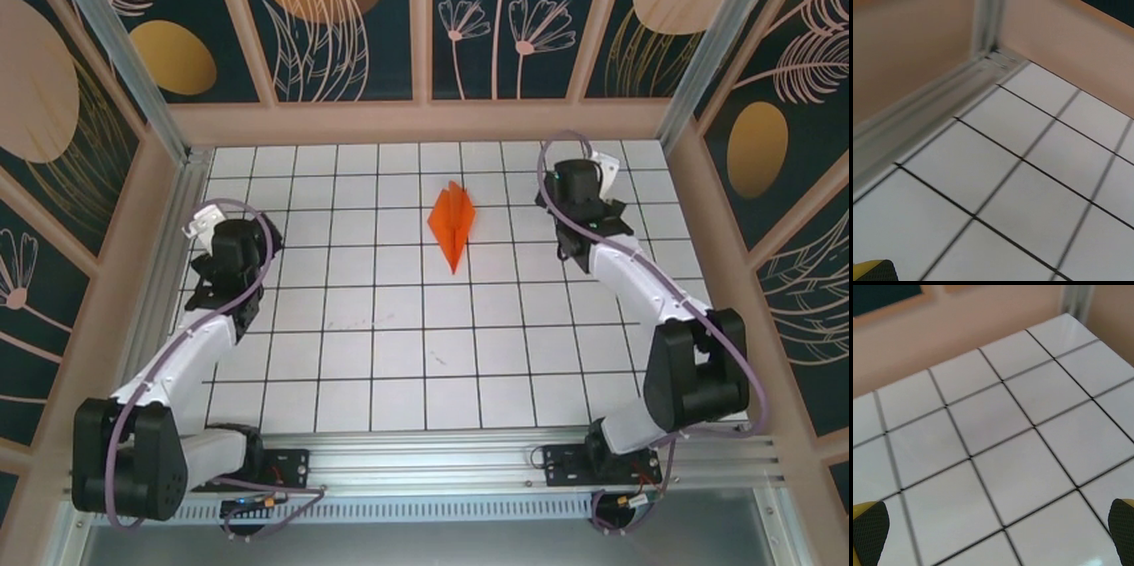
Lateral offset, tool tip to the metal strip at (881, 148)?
168 millimeters to the left.
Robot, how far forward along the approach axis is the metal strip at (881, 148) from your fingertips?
223 millimeters.
